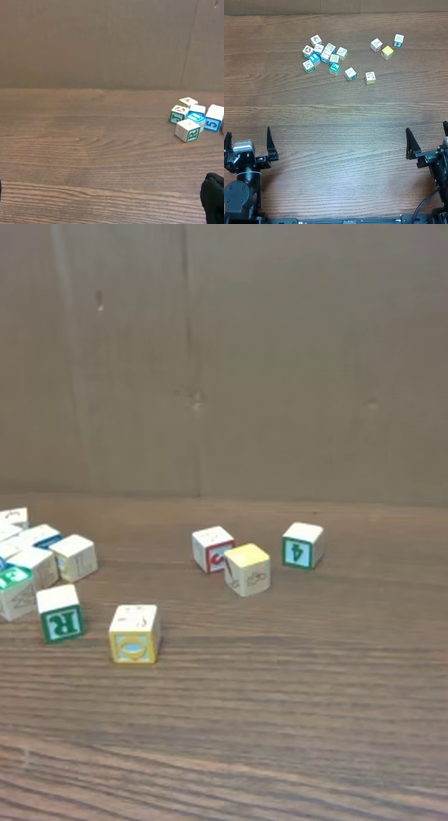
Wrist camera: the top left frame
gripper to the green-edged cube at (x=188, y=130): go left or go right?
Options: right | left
right
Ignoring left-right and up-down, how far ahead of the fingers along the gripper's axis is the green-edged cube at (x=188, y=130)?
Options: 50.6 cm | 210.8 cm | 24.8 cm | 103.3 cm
24.8 cm
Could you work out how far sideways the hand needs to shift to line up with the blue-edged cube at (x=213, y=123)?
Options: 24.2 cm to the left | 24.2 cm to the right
24.2 cm to the right
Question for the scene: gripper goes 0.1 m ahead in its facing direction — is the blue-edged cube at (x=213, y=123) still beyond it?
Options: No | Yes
Yes
